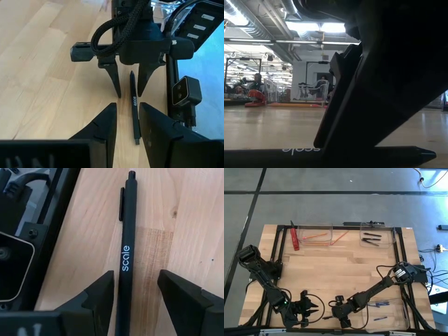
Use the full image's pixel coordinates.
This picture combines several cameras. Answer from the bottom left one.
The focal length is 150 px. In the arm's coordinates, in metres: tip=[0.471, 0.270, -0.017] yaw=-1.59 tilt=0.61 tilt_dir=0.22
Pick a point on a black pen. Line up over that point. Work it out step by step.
Black pen: pixel (126, 238)
Spot straight below the gripper: (140, 277)
Gap right in the picture ~ -0.007 m
Gap up in the picture ~ 0.025 m
Picture right, in the arm's axes = (cos(yaw), sin(yaw)) = (cos(-1.59), sin(-1.59)) = (-0.019, -1.000)
Picture up, in the arm's axes = (-sin(yaw), cos(yaw)) = (1.000, -0.019)
Move = gap right * picture right + gap up * picture up = -0.007 * (-0.019, -1.000) + 0.025 * (1.000, -0.019) = (0.025, 0.007) m
Target = tip + move = (0.471, 0.270) + (0.025, 0.007) = (0.496, 0.277) m
Distance to move = sqrt(0.025**2 + 0.007**2) = 0.026 m
Lined up already (within 0.02 m)? 0.026 >= 0.02, so no
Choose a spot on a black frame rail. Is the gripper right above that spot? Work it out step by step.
Black frame rail: pixel (57, 200)
Spot straight below the gripper: (140, 277)
Gap right in the picture ~ -0.061 m
Gap up in the picture ~ 0.057 m
Picture right, in the arm's axes = (cos(yaw), sin(yaw)) = (cos(-1.59), sin(-1.59)) = (-0.019, -1.000)
Picture up, in the arm's axes = (-sin(yaw), cos(yaw)) = (1.000, -0.019)
Move = gap right * picture right + gap up * picture up = -0.061 * (-0.019, -1.000) + 0.057 * (1.000, -0.019) = (0.058, 0.060) m
Target = tip + move = (0.471, 0.270) + (0.058, 0.060) = (0.529, 0.330) m
Distance to move = sqrt(0.058**2 + 0.060**2) = 0.083 m
Lined up (within 0.02 m)? 0.083 >= 0.02, so no
